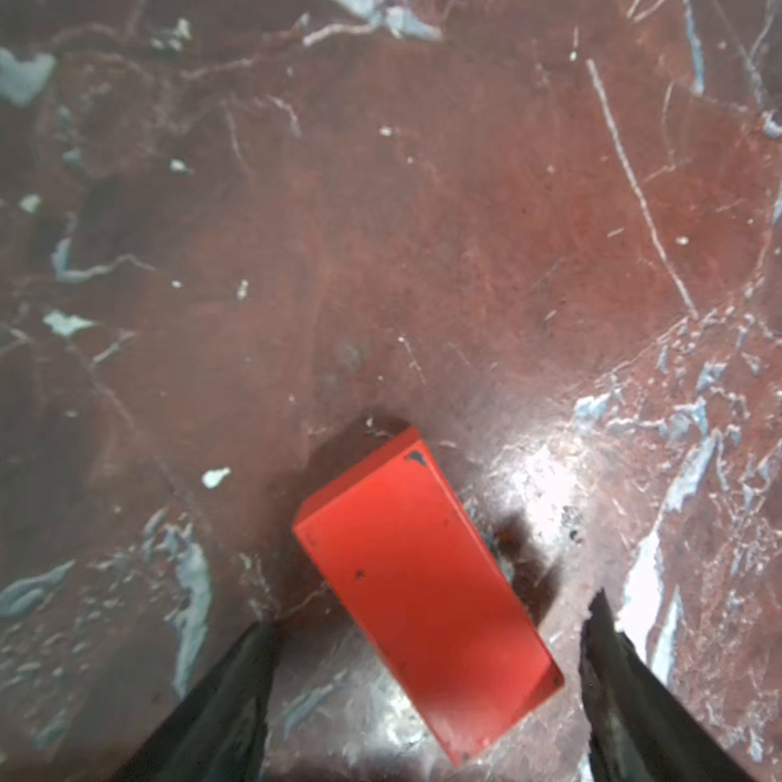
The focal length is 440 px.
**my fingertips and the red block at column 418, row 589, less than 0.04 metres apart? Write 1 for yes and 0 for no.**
1

